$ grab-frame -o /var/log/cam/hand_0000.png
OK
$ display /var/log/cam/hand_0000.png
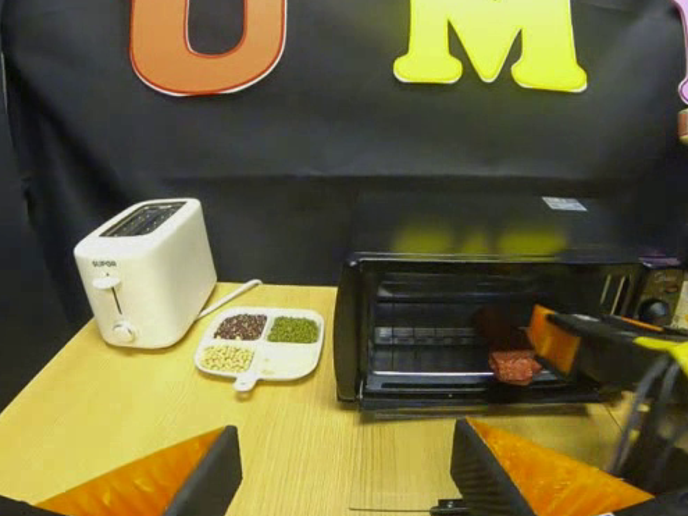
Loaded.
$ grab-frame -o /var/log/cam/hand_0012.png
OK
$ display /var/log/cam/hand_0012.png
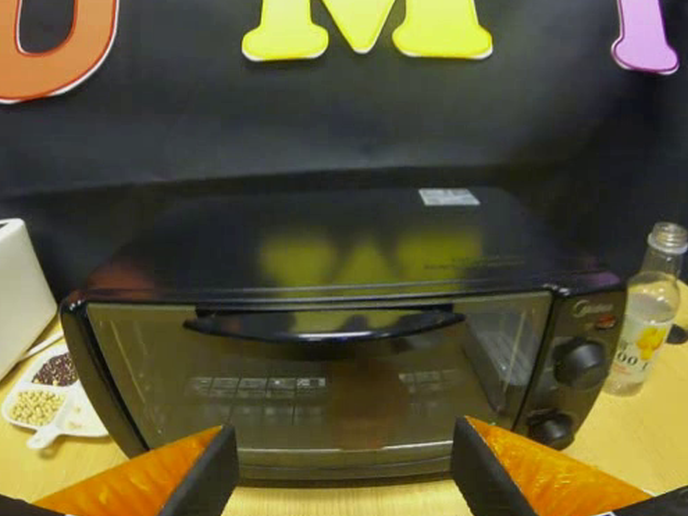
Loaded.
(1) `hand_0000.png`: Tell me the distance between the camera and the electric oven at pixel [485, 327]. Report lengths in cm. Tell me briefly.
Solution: Maybe 49.2 centimetres.
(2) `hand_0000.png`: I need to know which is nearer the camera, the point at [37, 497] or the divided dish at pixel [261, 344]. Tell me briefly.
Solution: the point at [37, 497]
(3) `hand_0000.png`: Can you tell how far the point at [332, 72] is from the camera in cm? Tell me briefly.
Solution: Maybe 67.0 centimetres.
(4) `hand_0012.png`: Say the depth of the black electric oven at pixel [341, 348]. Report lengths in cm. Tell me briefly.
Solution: Around 21.2 centimetres.
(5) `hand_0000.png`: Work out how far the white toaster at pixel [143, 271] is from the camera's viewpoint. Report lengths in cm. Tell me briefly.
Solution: 49.2 centimetres or so.
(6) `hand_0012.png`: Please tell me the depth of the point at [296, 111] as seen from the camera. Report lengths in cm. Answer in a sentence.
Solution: It's 56.0 centimetres away.
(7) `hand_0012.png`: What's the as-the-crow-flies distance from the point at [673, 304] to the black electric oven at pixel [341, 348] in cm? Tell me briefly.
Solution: About 31.5 centimetres.
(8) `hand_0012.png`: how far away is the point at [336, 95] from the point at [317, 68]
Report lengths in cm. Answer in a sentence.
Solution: It comes to 5.0 centimetres.
